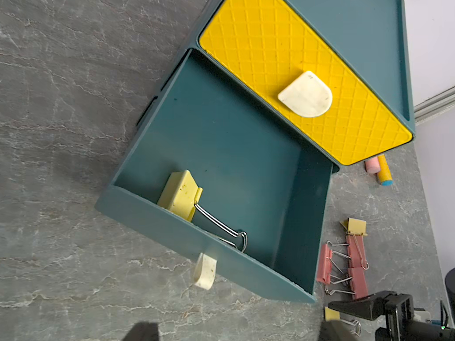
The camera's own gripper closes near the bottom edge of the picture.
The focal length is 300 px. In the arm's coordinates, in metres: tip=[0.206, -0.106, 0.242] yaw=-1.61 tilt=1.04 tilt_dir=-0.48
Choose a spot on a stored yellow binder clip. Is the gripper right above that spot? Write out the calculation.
Stored yellow binder clip: pixel (180, 193)
Spot straight below the gripper: (82, 322)
Gap right in the picture ≈ 0.040 m
Gap up in the picture ≈ 0.094 m
Picture right, in the arm's axes = (cos(yaw), sin(yaw)) = (cos(-1.61), sin(-1.61)) = (-0.039, -0.999)
Picture up, in the arm's axes = (-sin(yaw), cos(yaw)) = (0.999, -0.039)
Move = gap right × picture right + gap up × picture up = 0.040 × (-0.039, -0.999) + 0.094 × (0.999, -0.039) = (0.092, -0.044) m
New position = tip + move = (0.206, -0.106) + (0.092, -0.044) = (0.298, -0.150) m
Length of the move = √(0.092² + (-0.044)²) = 0.102 m
Lined up (within 0.02 m)? 0.102 ≥ 0.02, so no
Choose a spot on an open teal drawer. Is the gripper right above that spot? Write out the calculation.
Open teal drawer: pixel (242, 146)
Spot straight below the gripper: (82, 322)
Gap right in the picture ≈ 0.114 m
Gap up in the picture ≈ 0.163 m
Picture right, in the arm's axes = (cos(yaw), sin(yaw)) = (cos(-1.61), sin(-1.61)) = (-0.039, -0.999)
Picture up, in the arm's axes = (-sin(yaw), cos(yaw)) = (0.999, -0.039)
Move = gap right × picture right + gap up × picture up = 0.114 × (-0.039, -0.999) + 0.163 × (0.999, -0.039) = (0.158, -0.120) m
New position = tip + move = (0.206, -0.106) + (0.158, -0.120) = (0.364, -0.226) m
Length of the move = √(0.158² + (-0.120)²) = 0.198 m
Lined up (within 0.02 m)? 0.198 ≥ 0.02, so no
